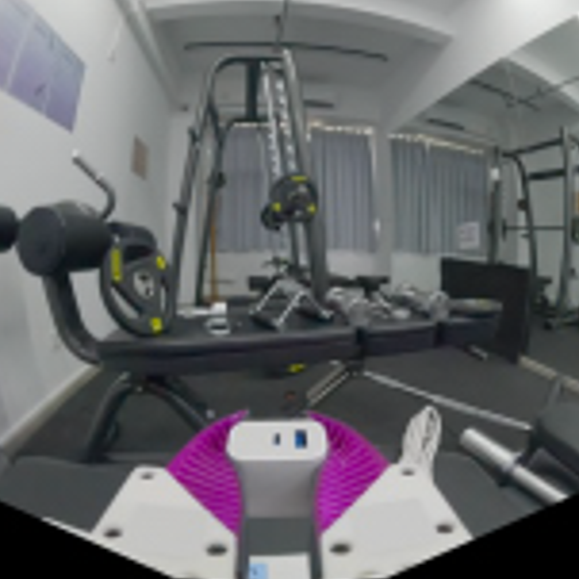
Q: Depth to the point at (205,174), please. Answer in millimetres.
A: 3763
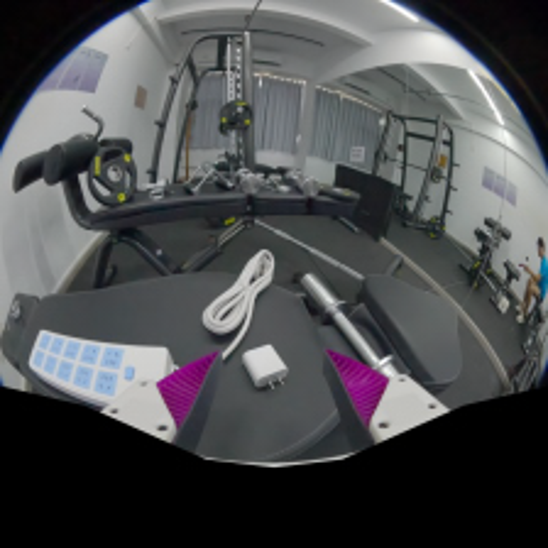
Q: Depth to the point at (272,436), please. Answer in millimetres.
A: 194
